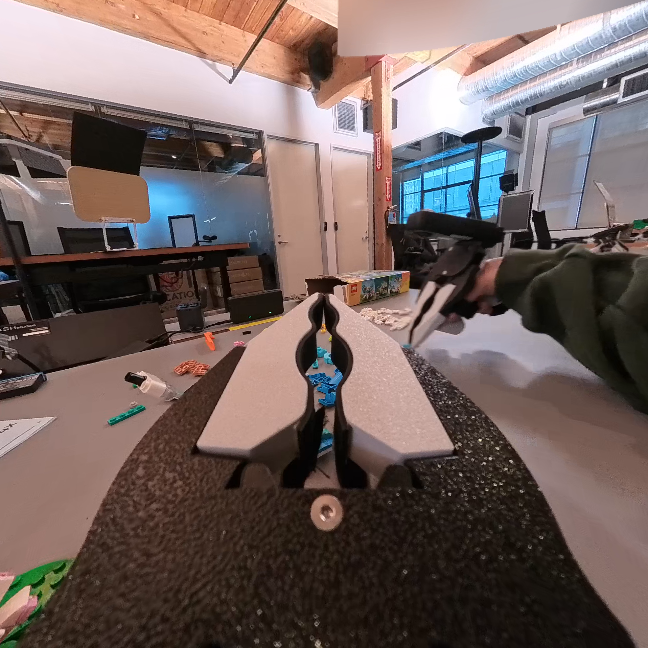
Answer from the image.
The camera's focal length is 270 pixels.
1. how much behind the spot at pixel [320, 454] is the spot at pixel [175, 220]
by 2.13 meters
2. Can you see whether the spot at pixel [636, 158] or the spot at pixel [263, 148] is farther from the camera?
The spot at pixel [636, 158] is further away.
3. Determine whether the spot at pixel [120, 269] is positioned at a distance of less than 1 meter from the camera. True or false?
false
